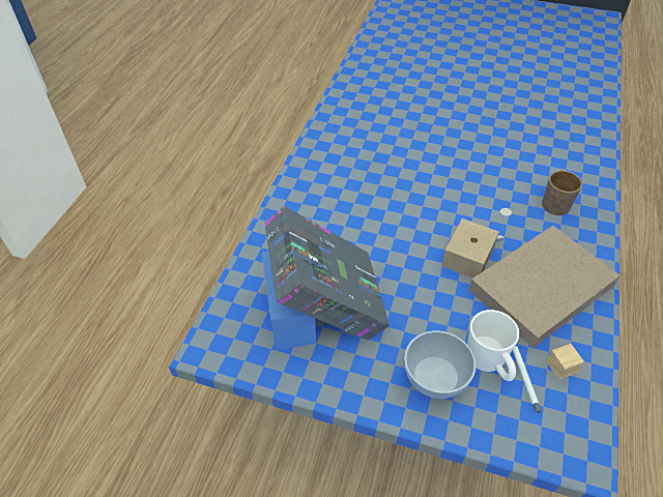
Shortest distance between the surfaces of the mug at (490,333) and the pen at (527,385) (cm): 1
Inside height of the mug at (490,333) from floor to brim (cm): 6
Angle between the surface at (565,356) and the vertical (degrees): 89
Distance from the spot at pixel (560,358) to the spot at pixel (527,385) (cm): 6
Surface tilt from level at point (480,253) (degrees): 1
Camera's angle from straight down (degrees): 41
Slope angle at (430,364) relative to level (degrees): 0
